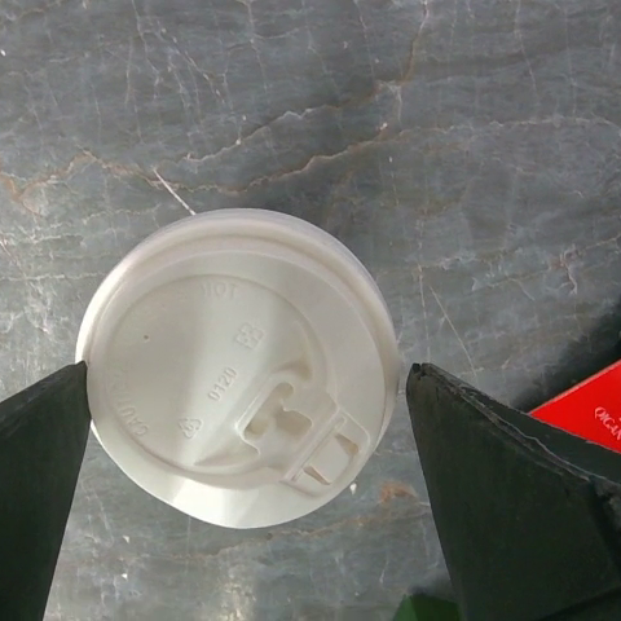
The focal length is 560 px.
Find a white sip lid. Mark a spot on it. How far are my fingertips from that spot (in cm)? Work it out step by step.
Where the fingertips would meet: pixel (248, 375), depth ≈ 15.0 cm
White sip lid: pixel (239, 348), depth ≈ 13.8 cm
Forward = object depth - fingertip depth = 13.8 - 15.0 = -1.2 cm
Right of the fingertips ≈ -0.2 cm
Down from the fingertips ≈ -0.8 cm
Distance = √(forward² + right² + down²) = √((-1.2)² + (-0.2)² + (-0.8)²) = 1.5 cm
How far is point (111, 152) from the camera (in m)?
0.242
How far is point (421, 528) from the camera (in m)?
0.300
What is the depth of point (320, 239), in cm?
13.5
